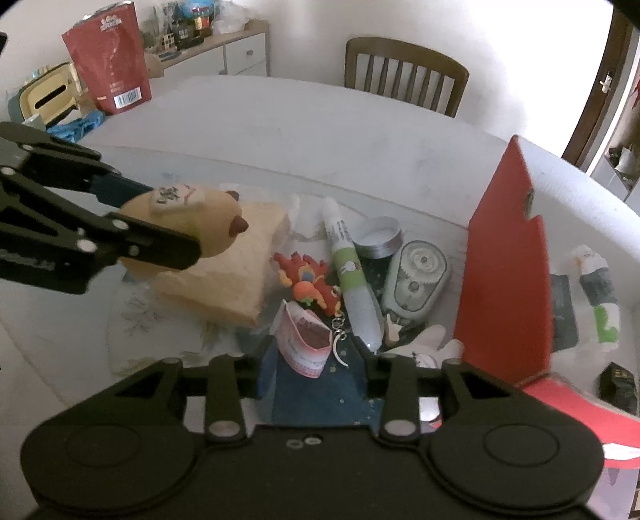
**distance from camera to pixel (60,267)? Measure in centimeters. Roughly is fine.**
~8 cm

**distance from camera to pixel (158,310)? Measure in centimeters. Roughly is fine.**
~20 cm

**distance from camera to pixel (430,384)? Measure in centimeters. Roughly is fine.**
~8 cm

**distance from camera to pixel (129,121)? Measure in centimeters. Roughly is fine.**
~42 cm

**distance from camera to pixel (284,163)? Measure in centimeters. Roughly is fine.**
~32 cm

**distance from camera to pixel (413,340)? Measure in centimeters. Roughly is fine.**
~18 cm

